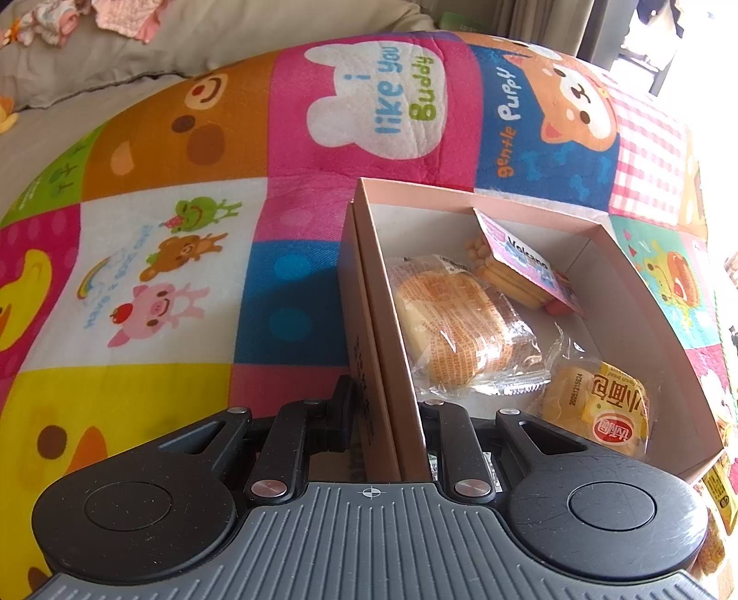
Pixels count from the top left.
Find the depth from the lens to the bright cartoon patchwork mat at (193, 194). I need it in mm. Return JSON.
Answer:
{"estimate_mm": 264}
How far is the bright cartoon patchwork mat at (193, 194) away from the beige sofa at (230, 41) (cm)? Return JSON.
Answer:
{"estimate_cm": 69.1}
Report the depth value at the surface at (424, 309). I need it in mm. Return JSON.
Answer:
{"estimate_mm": 171}
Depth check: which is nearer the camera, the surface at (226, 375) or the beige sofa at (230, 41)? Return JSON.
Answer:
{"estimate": "surface at (226, 375)"}
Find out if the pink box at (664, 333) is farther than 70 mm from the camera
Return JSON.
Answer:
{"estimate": true}
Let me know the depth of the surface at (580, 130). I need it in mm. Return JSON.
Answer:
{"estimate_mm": 301}
